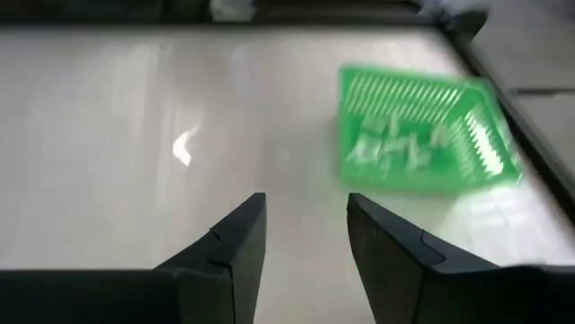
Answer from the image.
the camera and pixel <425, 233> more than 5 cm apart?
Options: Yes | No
Yes
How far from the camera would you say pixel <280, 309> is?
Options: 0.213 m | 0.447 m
0.213 m
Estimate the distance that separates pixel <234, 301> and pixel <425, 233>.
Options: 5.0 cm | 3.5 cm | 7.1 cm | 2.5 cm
5.0 cm
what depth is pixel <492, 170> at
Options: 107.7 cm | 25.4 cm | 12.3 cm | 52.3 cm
25.4 cm
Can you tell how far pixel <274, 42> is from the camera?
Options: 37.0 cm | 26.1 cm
37.0 cm
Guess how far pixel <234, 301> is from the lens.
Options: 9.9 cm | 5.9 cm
5.9 cm
